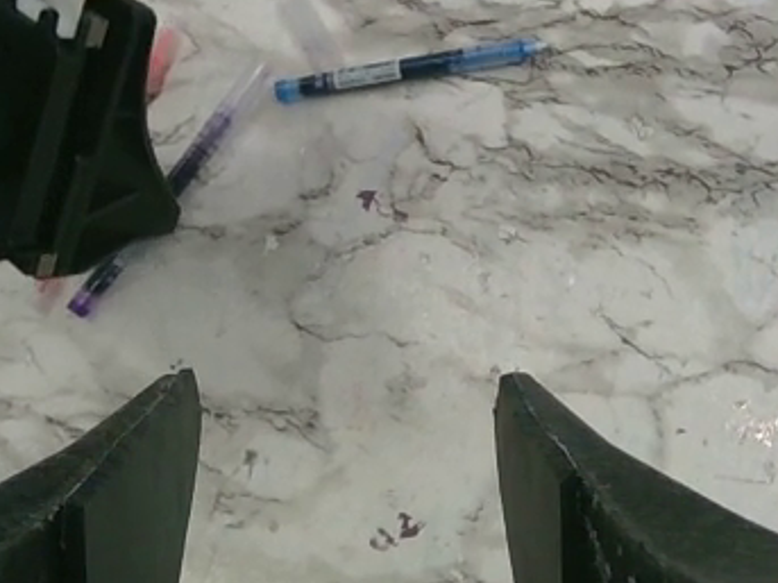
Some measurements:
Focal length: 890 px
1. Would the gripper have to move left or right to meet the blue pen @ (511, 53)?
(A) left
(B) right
B
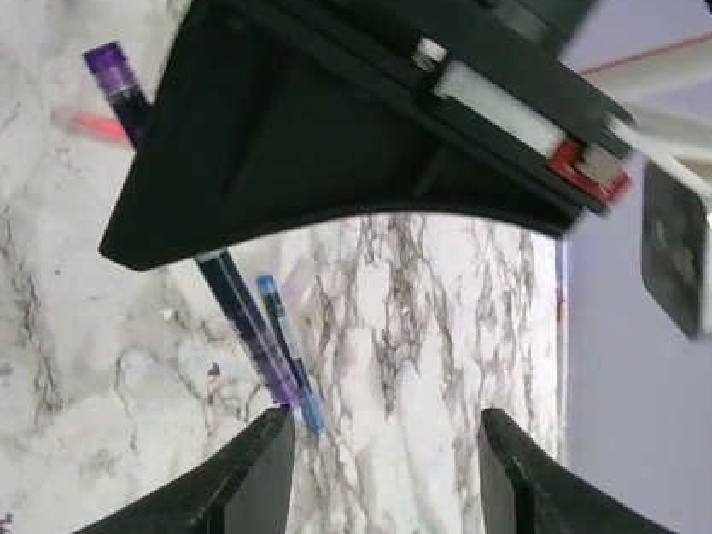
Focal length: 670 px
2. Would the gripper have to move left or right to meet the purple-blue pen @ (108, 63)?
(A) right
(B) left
B
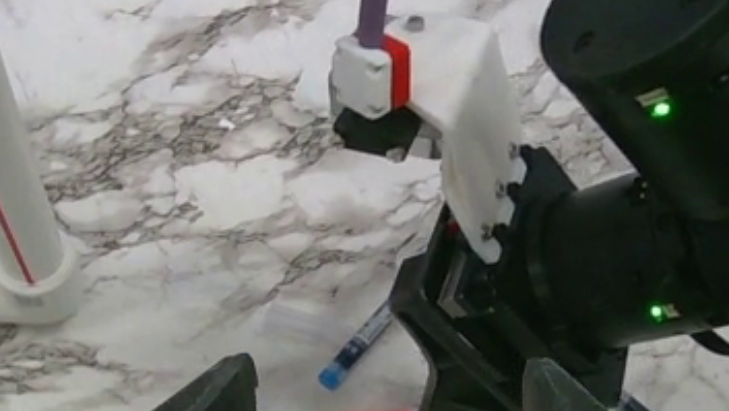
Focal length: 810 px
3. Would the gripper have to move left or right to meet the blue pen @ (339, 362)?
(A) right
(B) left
B
